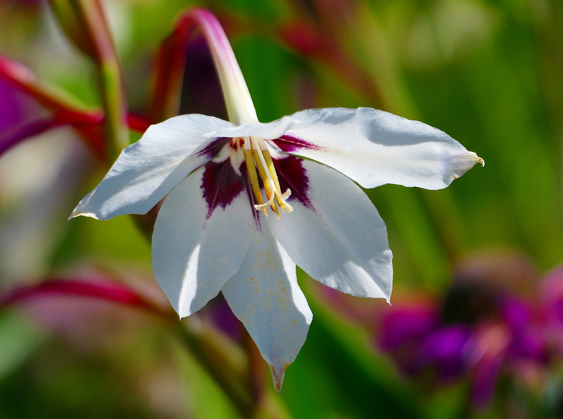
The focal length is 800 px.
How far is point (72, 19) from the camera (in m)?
0.17
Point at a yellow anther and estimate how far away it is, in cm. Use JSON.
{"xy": [266, 175], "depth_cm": 16.6}
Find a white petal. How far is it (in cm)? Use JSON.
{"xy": [381, 148], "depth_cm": 14.4}
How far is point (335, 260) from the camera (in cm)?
15.5
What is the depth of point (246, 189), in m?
0.17
